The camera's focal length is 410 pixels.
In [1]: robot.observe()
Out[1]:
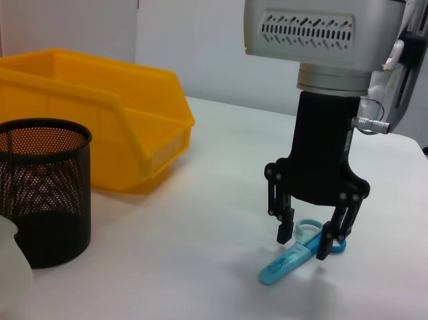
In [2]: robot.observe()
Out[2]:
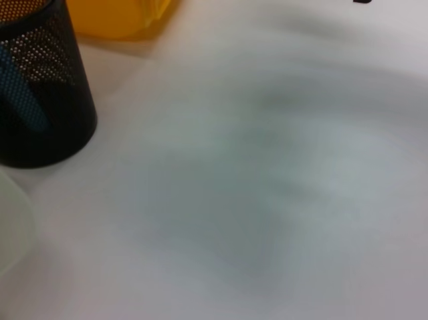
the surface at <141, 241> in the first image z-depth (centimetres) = 38.9
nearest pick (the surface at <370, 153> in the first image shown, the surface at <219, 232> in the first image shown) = surface at <219, 232> in the first image shown
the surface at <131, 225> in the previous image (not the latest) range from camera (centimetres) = 41.2
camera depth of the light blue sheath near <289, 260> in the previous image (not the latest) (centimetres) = 37.1
